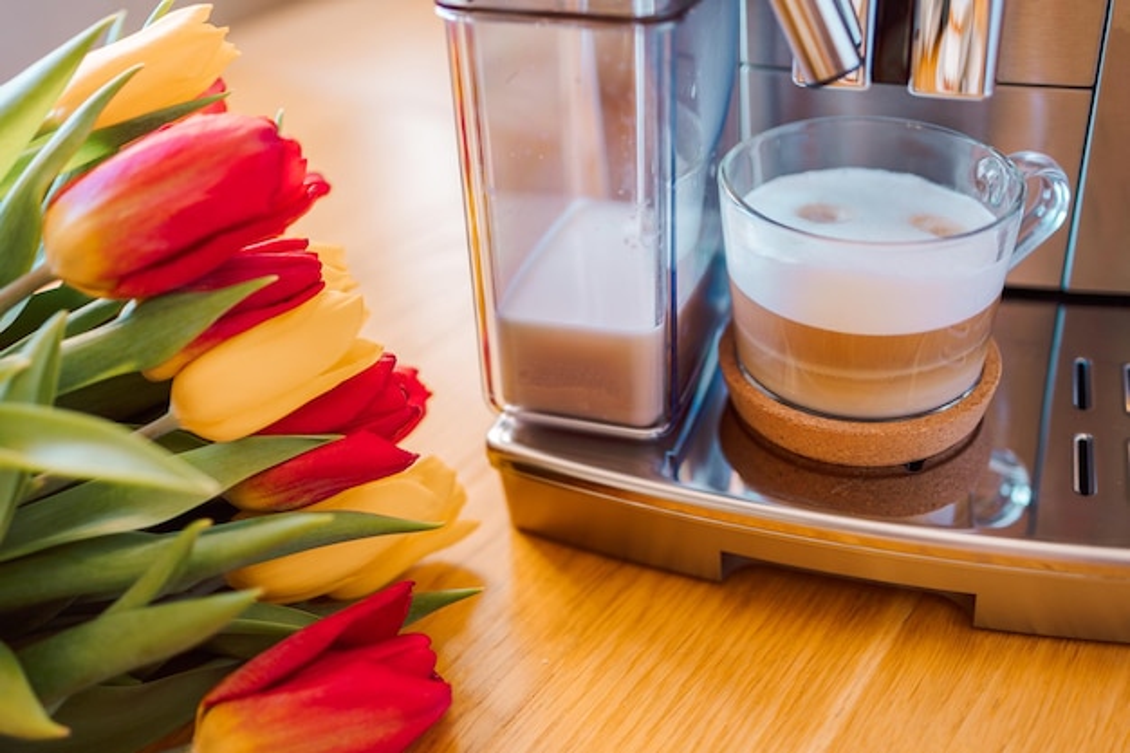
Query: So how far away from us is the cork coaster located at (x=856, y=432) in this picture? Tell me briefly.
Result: Depth: 59.1 centimetres.
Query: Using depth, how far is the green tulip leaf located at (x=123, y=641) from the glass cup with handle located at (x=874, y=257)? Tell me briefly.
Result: About 23.3 centimetres, straight-line.
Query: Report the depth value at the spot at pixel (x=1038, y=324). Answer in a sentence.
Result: The spot at pixel (x=1038, y=324) sits about 65.1 centimetres away.
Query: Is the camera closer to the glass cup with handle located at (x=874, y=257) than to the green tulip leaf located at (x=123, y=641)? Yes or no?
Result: no
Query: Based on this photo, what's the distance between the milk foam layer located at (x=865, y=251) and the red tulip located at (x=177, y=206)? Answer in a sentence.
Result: I get 19.5 centimetres.
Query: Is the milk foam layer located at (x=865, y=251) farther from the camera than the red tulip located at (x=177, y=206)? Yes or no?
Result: yes
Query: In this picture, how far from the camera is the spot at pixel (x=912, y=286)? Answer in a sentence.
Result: Its depth is about 56.3 centimetres.
